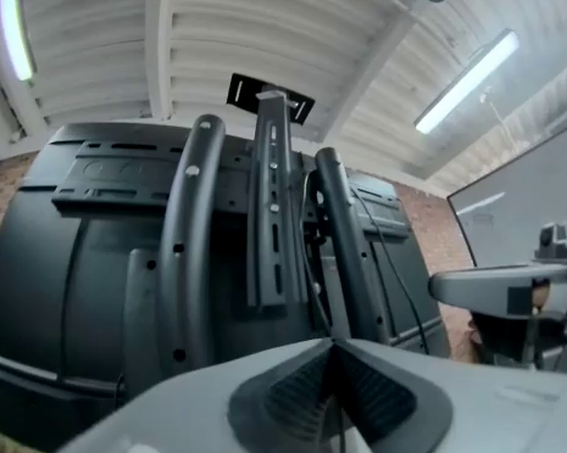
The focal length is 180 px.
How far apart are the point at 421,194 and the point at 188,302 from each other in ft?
8.36

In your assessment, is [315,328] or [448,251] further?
[448,251]

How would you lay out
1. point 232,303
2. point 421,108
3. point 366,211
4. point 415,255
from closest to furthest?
point 232,303
point 366,211
point 415,255
point 421,108

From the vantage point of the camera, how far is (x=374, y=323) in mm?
184

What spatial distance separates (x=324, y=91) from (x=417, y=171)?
5.705 ft

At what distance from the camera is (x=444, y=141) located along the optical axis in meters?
1.69

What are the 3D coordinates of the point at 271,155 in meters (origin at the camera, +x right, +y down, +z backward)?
(-0.024, -0.128, -0.331)

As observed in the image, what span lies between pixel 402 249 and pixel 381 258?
0.12 meters

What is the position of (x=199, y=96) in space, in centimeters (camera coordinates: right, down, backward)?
(-74.8, -110.8, -142.7)

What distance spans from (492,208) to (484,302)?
108.8 cm

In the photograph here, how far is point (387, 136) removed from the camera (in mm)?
1756

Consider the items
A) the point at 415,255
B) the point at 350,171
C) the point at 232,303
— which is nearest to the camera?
the point at 232,303

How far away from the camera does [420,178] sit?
215.5 cm

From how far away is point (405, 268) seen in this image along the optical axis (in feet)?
1.42

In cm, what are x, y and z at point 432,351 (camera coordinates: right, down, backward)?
(37.1, 31.9, -30.8)

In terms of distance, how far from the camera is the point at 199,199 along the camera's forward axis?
0.19 m

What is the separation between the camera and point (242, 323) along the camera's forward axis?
22.9 centimetres

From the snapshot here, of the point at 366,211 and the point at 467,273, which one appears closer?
the point at 467,273

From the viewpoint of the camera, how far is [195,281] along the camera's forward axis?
6.06 inches

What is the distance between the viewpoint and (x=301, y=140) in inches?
65.38

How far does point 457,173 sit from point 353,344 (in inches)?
136.92

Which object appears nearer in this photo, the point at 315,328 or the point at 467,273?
the point at 467,273

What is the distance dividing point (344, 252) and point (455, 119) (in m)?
2.50
